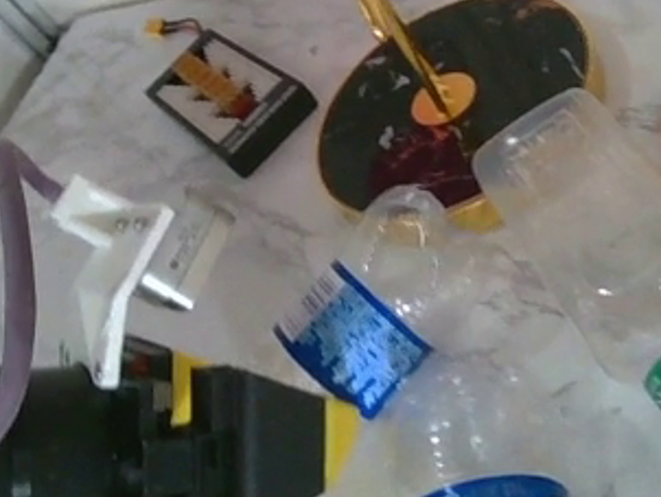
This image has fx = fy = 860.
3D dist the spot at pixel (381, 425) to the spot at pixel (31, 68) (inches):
25.0
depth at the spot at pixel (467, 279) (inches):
15.4
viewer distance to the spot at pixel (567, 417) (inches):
13.1
